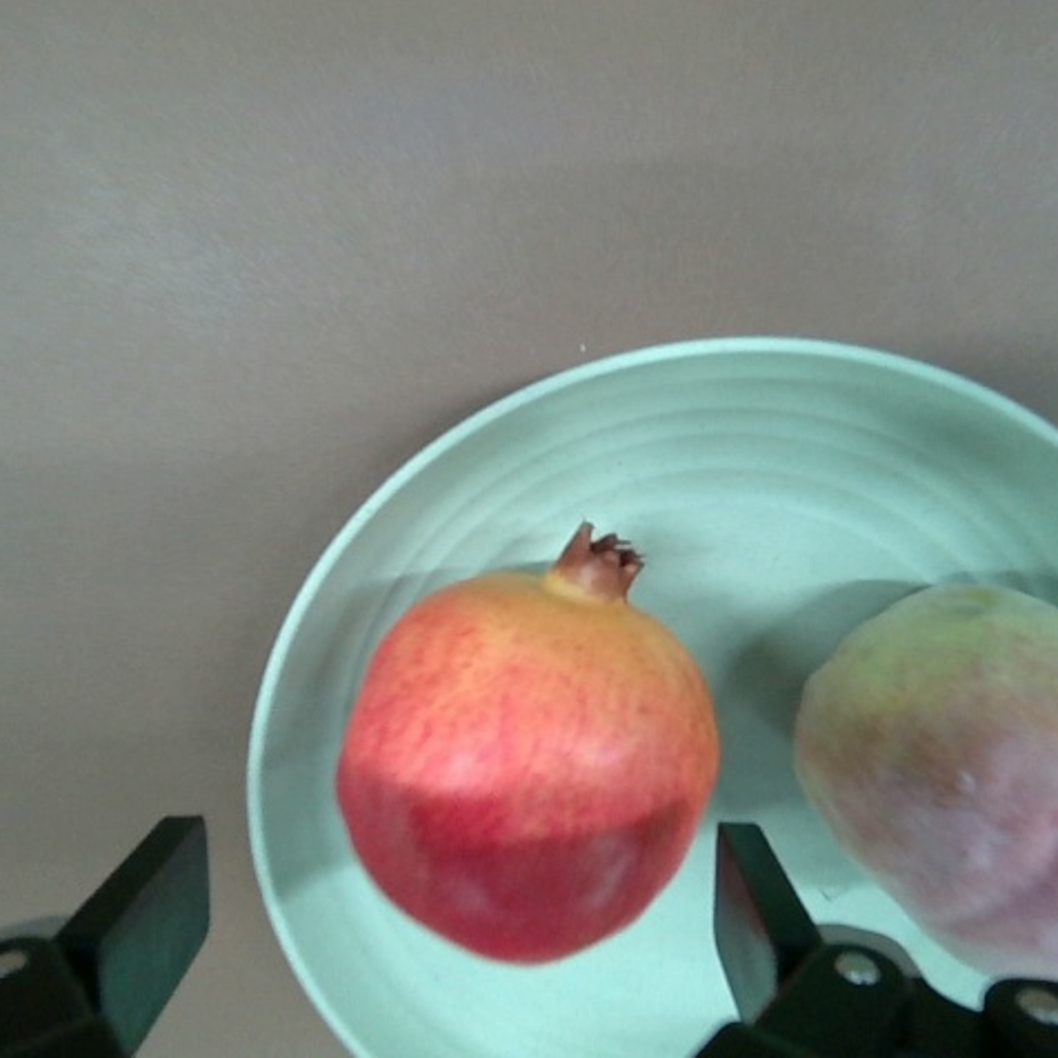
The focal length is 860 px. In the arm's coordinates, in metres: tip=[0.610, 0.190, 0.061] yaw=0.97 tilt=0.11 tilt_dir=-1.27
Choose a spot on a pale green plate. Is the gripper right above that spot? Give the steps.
Pale green plate: pixel (876, 425)
Spot straight below the gripper: (469, 841)
Gap right in the image: about 0.086 m
Gap up in the image: about 0.075 m
Image right, in the arm's axes = (cos(yaw), sin(yaw)) = (cos(0.97), sin(0.97)) = (0.565, 0.825)
Image up, in the arm's axes = (-sin(yaw), cos(yaw)) = (-0.825, 0.565)
Move = gap right * image right + gap up * image up = 0.086 * (0.565, 0.825) + 0.075 * (-0.825, 0.565) = (-0.013, 0.113) m
New position = tip + move = (0.610, 0.190) + (-0.013, 0.113) = (0.597, 0.303) m
Length of the move = sqrt((-0.013)^2 + 0.113^2) = 0.114 m
Lined up (within 0.02 m)? 0.114 >= 0.02, so no
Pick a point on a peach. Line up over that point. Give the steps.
Peach: pixel (1010, 776)
Spot straight below the gripper: (469, 841)
Gap right in the image: about 0.095 m
Gap up in the image: about 0.019 m
Image right, in the arm's axes = (cos(yaw), sin(yaw)) = (cos(0.97), sin(0.97)) = (0.565, 0.825)
Image up, in the arm's axes = (-sin(yaw), cos(yaw)) = (-0.825, 0.565)
Move = gap right * image right + gap up * image up = 0.095 * (0.565, 0.825) + 0.019 * (-0.825, 0.565) = (0.038, 0.089) m
New position = tip + move = (0.610, 0.190) + (0.038, 0.089) = (0.648, 0.279) m
Length of the move = sqrt(0.038^2 + 0.089^2) = 0.097 m
Lined up already (within 0.02 m)? 0.097 >= 0.02, so no
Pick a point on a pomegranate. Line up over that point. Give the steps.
Pomegranate: pixel (525, 759)
Spot straight below the gripper: (469, 841)
Gap right in the image: about 0.012 m
Gap up in the image: about 0.022 m
Image right, in the arm's axes = (cos(yaw), sin(yaw)) = (cos(0.97), sin(0.97)) = (0.565, 0.825)
Image up, in the arm's axes = (-sin(yaw), cos(yaw)) = (-0.825, 0.565)
Move = gap right * image right + gap up * image up = 0.012 * (0.565, 0.825) + 0.022 * (-0.825, 0.565) = (-0.011, 0.022) m
New position = tip + move = (0.610, 0.190) + (-0.011, 0.022) = (0.599, 0.212) m
Length of the move = sqrt((-0.011)^2 + 0.022^2) = 0.025 m
Lined up already (within 0.02 m)? 0.025 >= 0.02, so no
